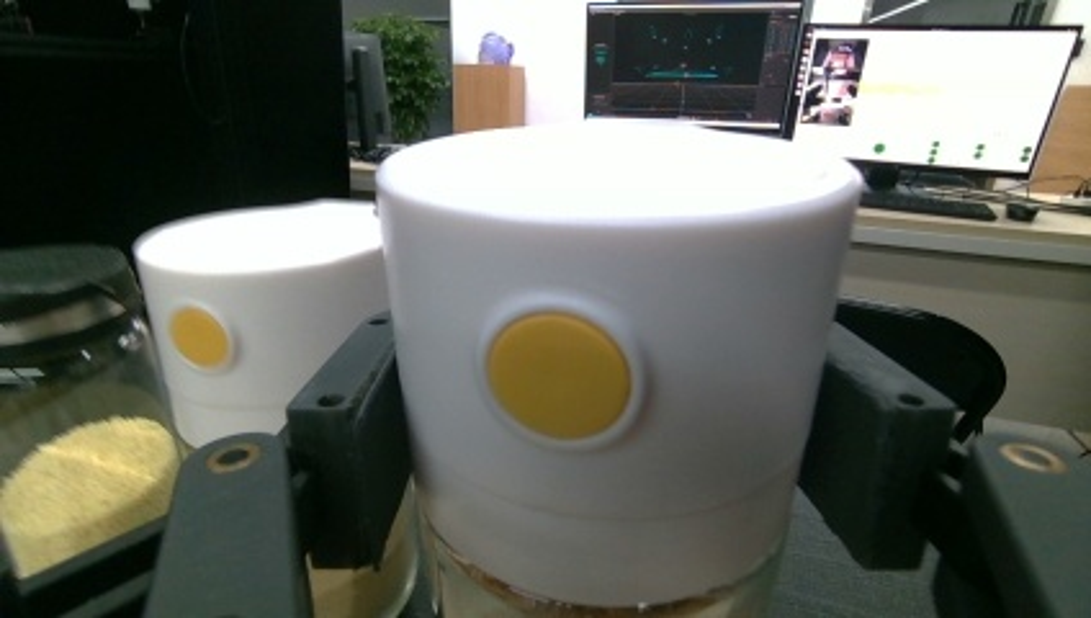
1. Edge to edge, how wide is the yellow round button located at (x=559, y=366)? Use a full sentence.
In reality, the yellow round button located at (x=559, y=366) is 0.6 inches wide.
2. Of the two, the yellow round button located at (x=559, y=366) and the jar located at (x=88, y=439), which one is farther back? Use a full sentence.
In terms of distance to the camera, between the yellow round button located at (x=559, y=366) and the jar located at (x=88, y=439) the larger belongs to the jar.
